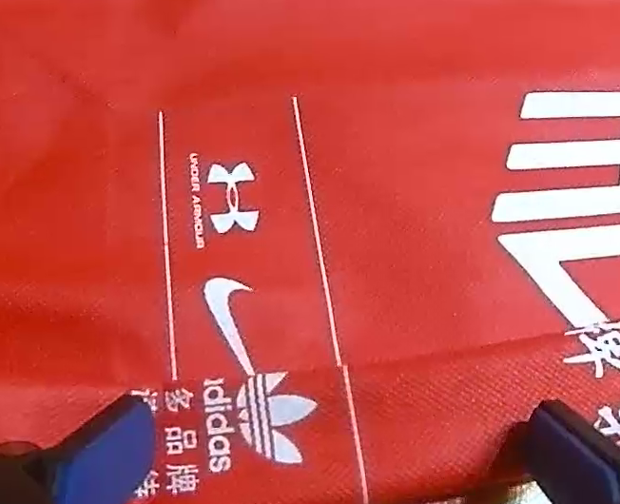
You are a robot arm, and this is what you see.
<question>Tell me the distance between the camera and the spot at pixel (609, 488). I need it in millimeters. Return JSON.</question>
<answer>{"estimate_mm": 103}</answer>
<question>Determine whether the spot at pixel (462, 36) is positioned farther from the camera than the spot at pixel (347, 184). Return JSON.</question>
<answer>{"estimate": true}</answer>
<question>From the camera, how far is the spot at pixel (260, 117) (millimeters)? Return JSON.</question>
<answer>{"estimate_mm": 204}</answer>
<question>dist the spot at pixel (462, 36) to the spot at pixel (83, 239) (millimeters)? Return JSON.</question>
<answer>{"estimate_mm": 137}</answer>
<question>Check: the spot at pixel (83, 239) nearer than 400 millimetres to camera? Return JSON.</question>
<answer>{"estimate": true}</answer>
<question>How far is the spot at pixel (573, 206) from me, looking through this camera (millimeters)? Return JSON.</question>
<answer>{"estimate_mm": 195}</answer>
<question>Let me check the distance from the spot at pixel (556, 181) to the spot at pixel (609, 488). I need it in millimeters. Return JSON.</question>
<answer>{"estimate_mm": 116}</answer>
